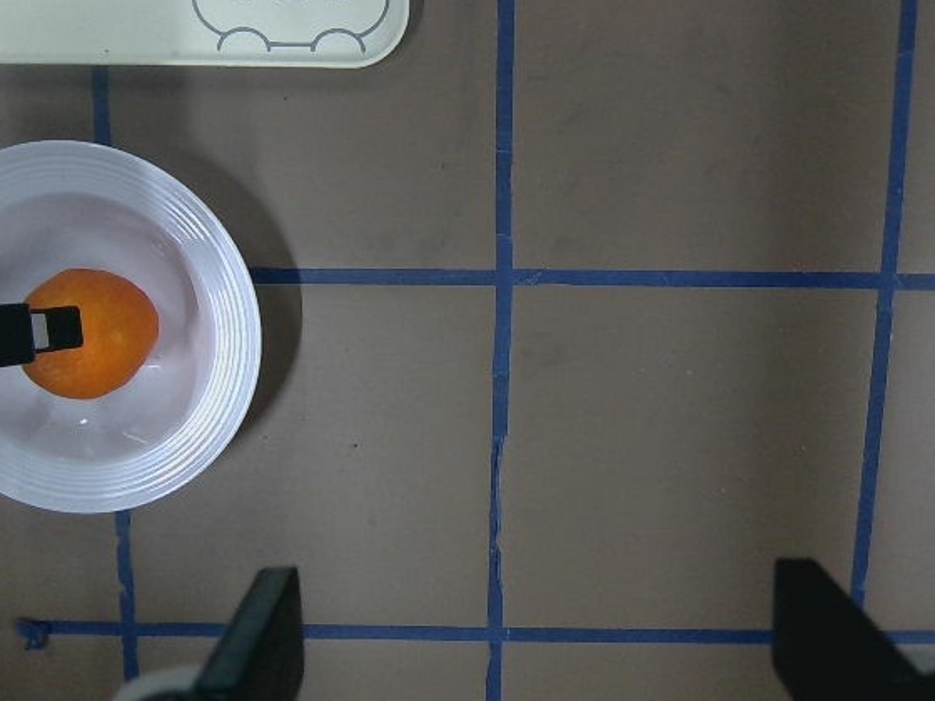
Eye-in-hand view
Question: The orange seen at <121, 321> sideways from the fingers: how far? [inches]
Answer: 8.2 inches to the left

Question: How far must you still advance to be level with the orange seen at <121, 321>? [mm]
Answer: approximately 274 millimetres

